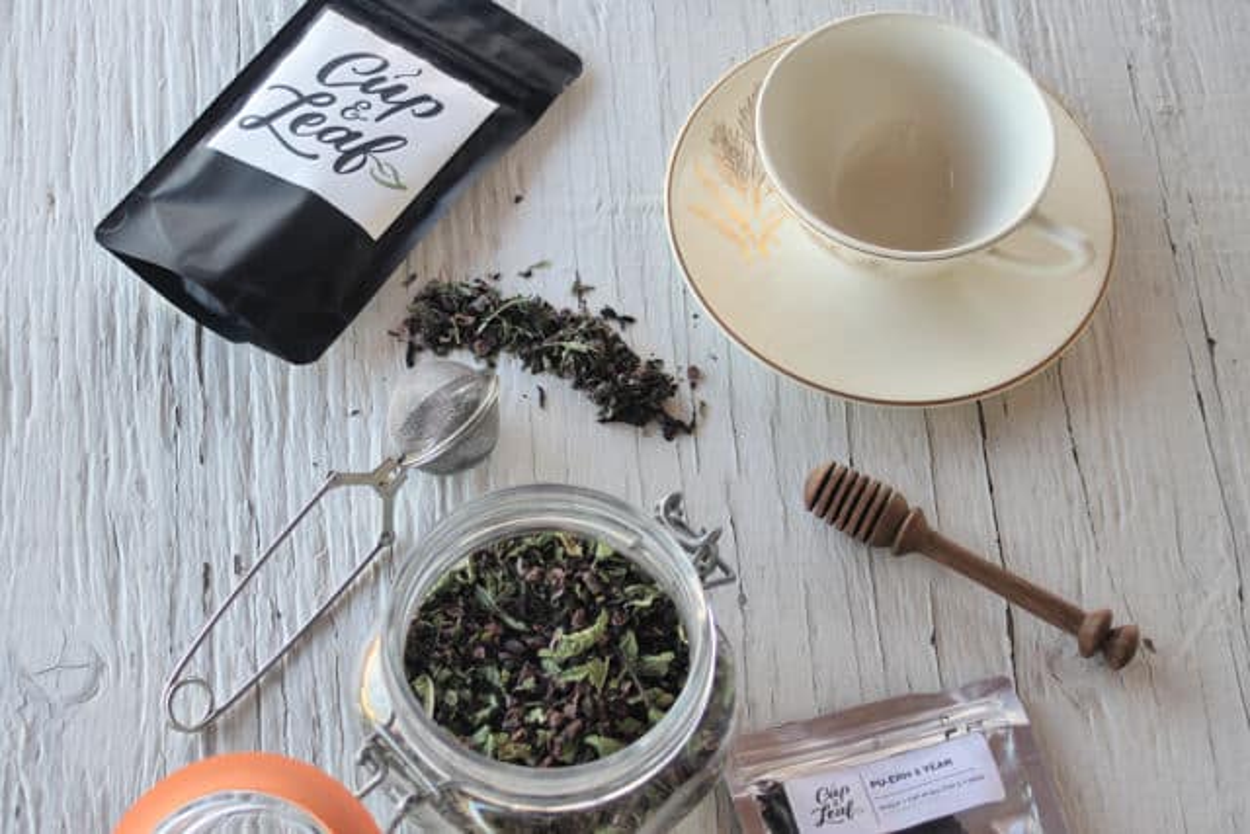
From the image, the width of the white teacup is estimated at 8.3 cm.
Measured across, the saucer comes to 14.0 cm.
Judging from the image, the wooden honey dipper is about 11.7 cm long.
